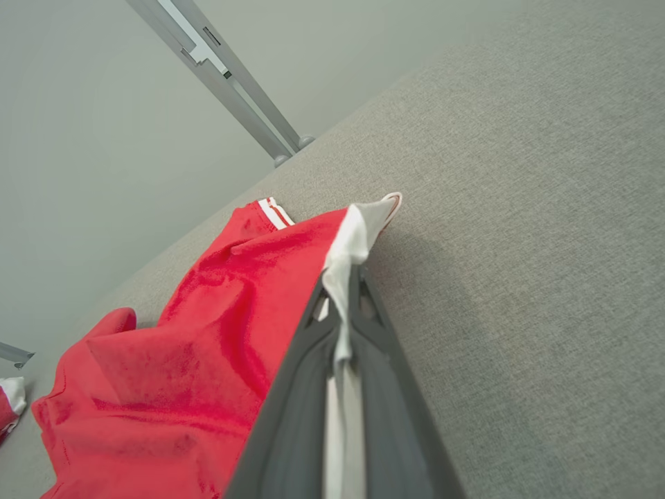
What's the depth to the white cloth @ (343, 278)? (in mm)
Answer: 93 mm
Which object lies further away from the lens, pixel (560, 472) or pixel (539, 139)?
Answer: pixel (539, 139)
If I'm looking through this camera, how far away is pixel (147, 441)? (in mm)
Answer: 244 mm
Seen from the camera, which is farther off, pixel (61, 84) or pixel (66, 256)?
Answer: pixel (66, 256)
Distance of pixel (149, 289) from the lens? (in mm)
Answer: 429 mm
